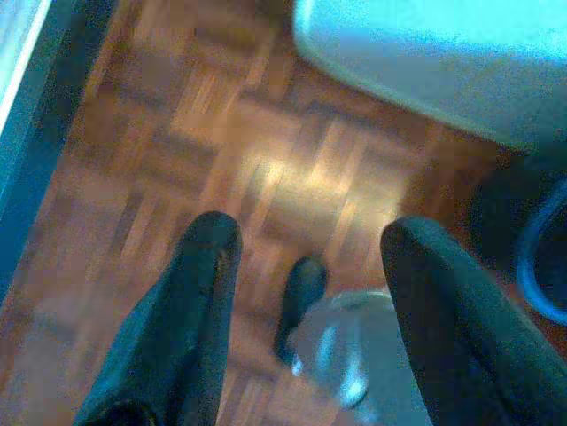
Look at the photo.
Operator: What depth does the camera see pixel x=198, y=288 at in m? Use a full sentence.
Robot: Pixel x=198, y=288 is at a depth of 0.066 meters.
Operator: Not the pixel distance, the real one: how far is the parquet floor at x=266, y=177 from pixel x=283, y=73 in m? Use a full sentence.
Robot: The 3D distance between the parquet floor at x=266, y=177 and pixel x=283, y=73 comes to 0.192 meters.
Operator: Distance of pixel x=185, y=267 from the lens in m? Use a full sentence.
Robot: The depth of pixel x=185, y=267 is 0.071 meters.
